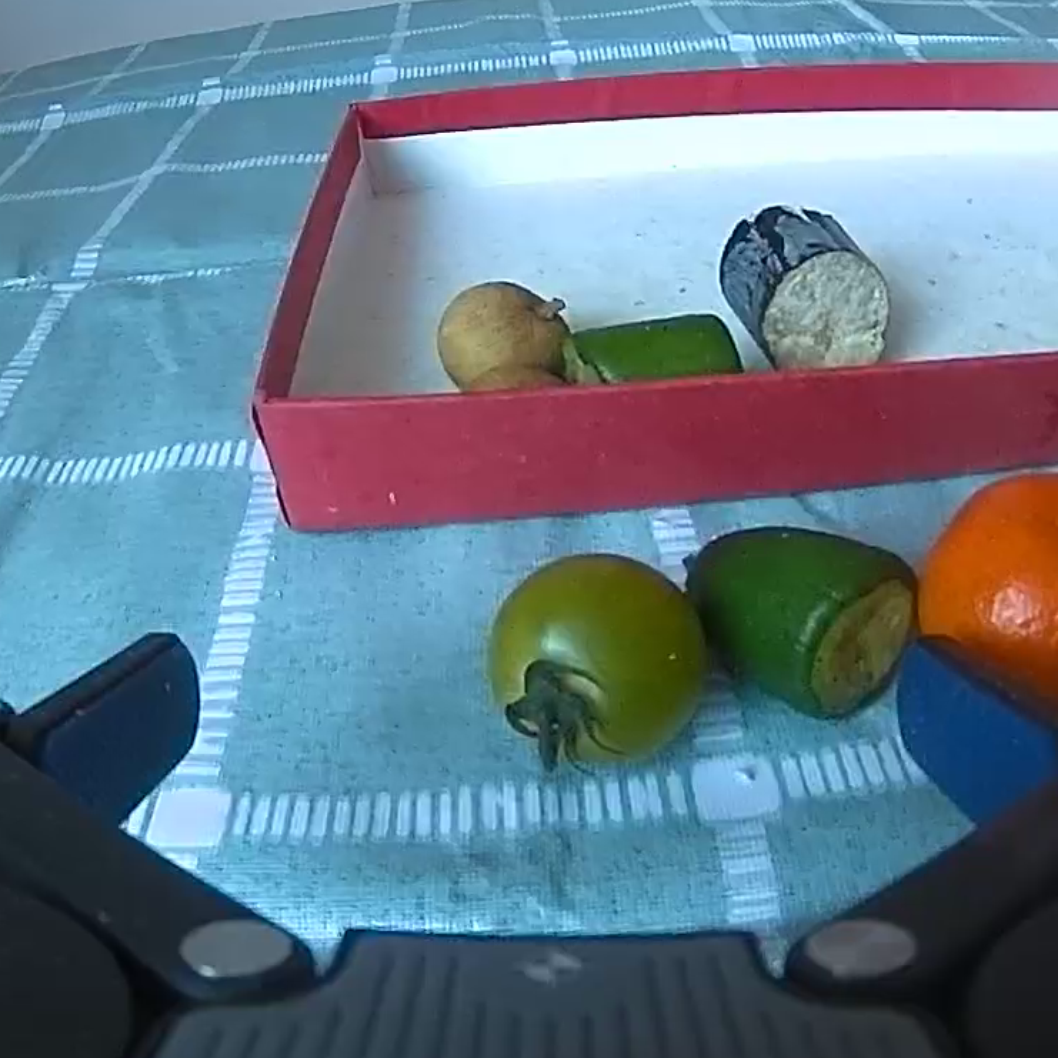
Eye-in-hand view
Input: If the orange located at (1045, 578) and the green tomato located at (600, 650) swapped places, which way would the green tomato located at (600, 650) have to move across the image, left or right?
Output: right
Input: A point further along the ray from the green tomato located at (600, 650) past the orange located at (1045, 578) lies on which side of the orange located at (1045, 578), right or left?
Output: right
